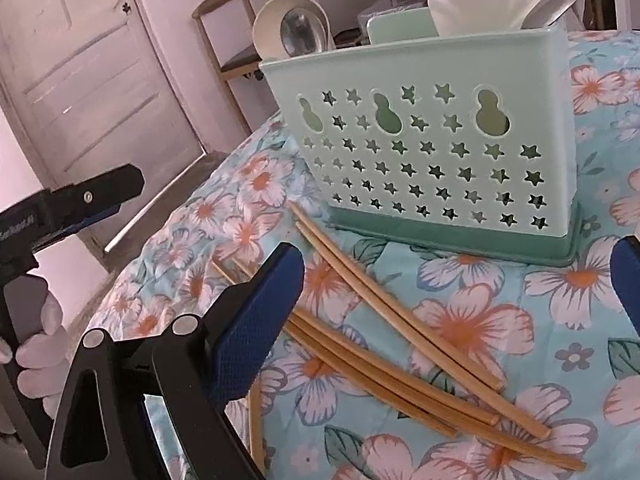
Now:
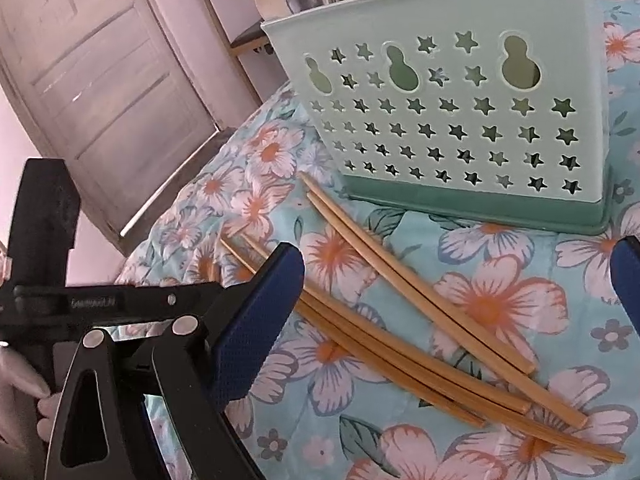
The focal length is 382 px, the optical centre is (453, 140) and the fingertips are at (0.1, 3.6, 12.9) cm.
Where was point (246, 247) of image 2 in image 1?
[237, 270]
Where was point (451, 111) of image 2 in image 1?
[430, 153]
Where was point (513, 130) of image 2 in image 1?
[486, 172]
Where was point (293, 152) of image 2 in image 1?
[283, 182]
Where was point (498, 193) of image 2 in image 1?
[473, 228]
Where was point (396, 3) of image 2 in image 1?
[383, 55]
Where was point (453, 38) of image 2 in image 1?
[433, 89]
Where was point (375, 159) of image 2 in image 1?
[360, 193]
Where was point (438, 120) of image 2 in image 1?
[419, 160]
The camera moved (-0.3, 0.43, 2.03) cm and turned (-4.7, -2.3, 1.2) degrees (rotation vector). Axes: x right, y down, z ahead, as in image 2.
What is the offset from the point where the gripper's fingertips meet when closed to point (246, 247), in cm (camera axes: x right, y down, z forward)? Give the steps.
In image 1: (237, 270)
Lens distortion: too large to triangulate
Estimated depth ≈ 24.6 cm
Right of the camera ≈ -15.4 cm
Down from the camera ≈ 7.9 cm
Offset = (right, down, depth) - fingertips = (-15.4, 7.9, 24.6) - (0.1, 3.6, 12.9) = (-15.5, 4.3, 11.7) cm
Between the fingers? no
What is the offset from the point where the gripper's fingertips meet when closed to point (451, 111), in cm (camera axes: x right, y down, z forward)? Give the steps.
In image 1: (430, 153)
Lens distortion: small
Without the rotation = (430, 153) rotated by (4.7, 2.3, -1.2) degrees = (445, 122)
Parallax in y = 122 - 111 = 11 px
Pixels from centre = 122 - 140 = -18 px
Depth = (focal length × move down - pixels from centre × move ahead) / parallax = (382 × 0.43 - (-18) × 2.03) / 11 = (164.26 - (-36.54)) / 11 = 200.8 / 11 = 18.3 cm
Right of the camera = (x - centre x) × depth / focal length = (451 - 453) × 18.3 / 382 = -0.1 cm
Down from the camera = (y - centre y) × depth / focal length = (111 - 140) × 18.3 / 382 = -1.4 cm
Offset = (right, down, depth) - fingertips = (-0.1, -1.4, 18.3) - (0.1, 3.6, 12.9) = (-0.2, -5.0, 5.4) cm
Between the fingers? no
